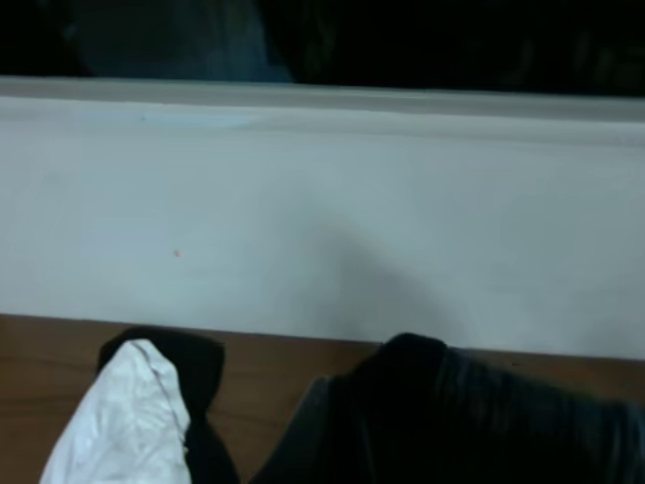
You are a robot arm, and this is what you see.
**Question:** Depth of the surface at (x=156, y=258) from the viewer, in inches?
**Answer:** Approx. 23.3in.

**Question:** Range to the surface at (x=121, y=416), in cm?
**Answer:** Approx. 57.2cm.

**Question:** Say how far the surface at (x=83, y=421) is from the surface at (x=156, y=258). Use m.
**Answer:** Approx. 0.224m.

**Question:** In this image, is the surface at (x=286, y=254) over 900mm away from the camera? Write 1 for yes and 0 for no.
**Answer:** 0

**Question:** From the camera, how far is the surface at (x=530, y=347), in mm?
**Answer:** Approx. 626mm.

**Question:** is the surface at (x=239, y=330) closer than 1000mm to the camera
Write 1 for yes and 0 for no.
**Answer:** 1

